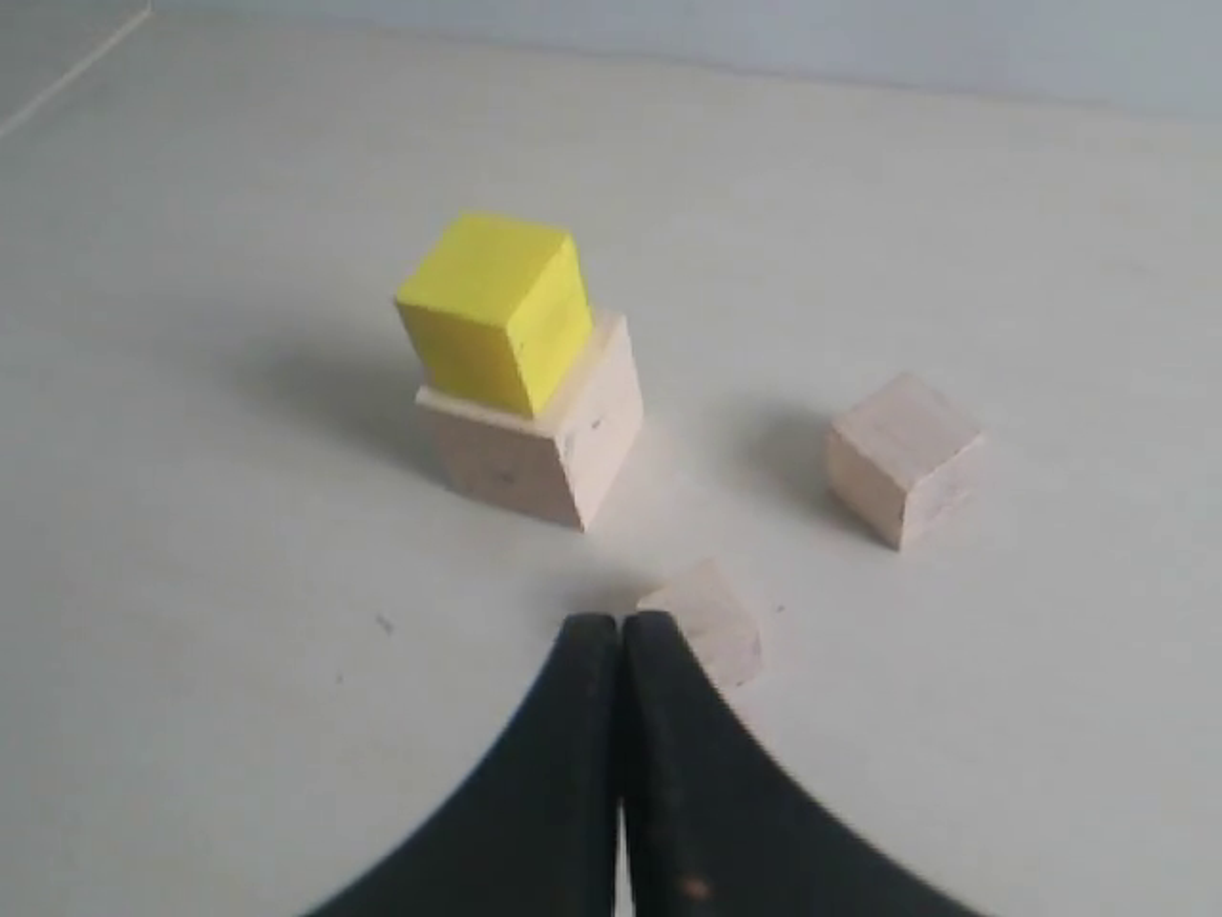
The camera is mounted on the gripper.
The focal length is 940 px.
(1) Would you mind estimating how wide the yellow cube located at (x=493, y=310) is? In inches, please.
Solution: It measures about 3.6 inches.
